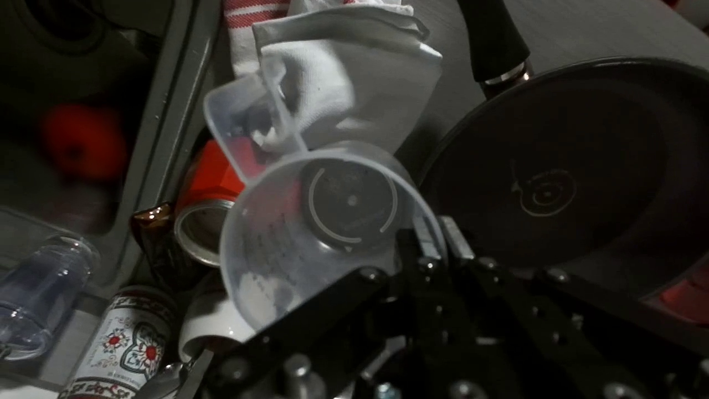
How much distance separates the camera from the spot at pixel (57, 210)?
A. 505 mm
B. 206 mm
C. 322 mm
A
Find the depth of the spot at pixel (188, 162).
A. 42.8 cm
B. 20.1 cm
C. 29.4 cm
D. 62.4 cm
A
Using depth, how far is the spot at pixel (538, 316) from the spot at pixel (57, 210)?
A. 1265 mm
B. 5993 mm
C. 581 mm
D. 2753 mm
C
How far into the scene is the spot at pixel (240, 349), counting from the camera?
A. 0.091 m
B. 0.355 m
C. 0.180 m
A
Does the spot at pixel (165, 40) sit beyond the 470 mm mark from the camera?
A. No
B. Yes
A
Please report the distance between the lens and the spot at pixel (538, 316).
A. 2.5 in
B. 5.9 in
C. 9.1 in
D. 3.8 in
D
